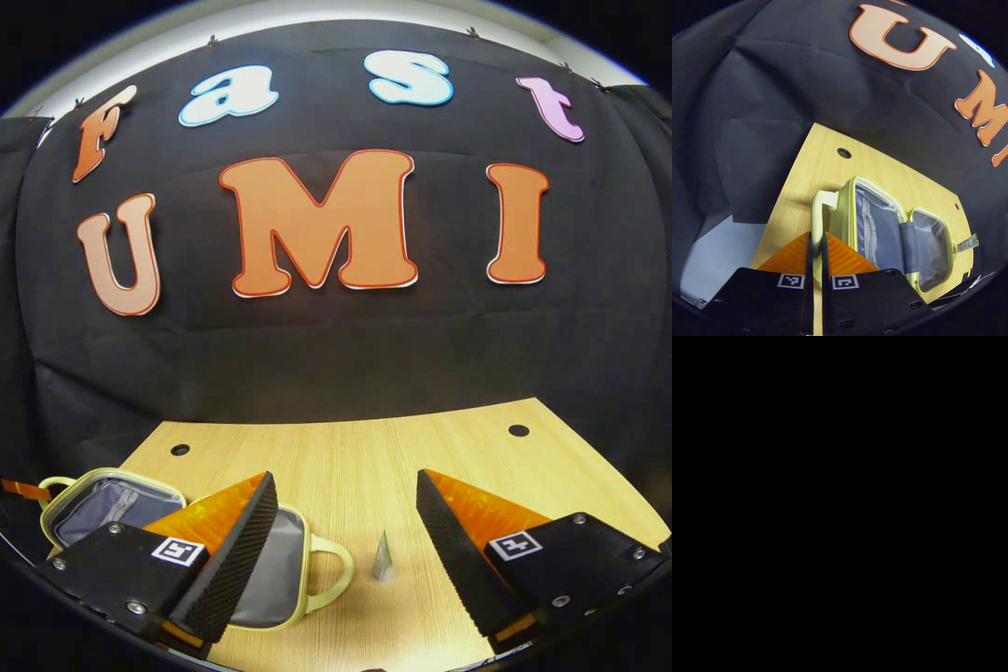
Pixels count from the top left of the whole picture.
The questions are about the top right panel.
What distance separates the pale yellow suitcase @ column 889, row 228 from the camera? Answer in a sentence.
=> The camera is 0.327 m from the pale yellow suitcase @ column 889, row 228.
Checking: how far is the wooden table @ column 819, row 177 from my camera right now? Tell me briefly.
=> Somewhere near 0.417 m.
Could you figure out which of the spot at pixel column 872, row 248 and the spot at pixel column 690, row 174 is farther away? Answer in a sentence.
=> The spot at pixel column 690, row 174 is further.
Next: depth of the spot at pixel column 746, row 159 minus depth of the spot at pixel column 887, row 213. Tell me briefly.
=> About 0.236 m.
